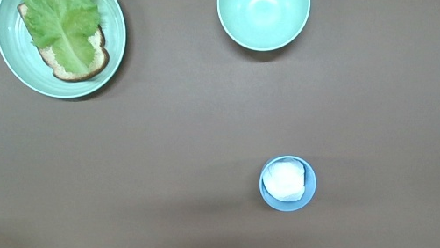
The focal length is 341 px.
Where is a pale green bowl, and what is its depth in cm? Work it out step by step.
Position in the image: (264, 1)
Edge pixels: (217, 3), (309, 3)
Size in pixels = 309 - 217 = 92 px
Actual size ≈ 13.5 cm
Distance = focal length · actual size / size in pixels = 341 · 13.5 / 92 = 50.0 cm
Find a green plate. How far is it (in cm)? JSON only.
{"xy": [14, 53], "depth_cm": 53.0}
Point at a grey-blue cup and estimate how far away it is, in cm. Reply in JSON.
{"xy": [287, 182], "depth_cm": 54.6}
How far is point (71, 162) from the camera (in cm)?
57.0
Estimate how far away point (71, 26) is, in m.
0.509
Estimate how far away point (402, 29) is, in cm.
54.5
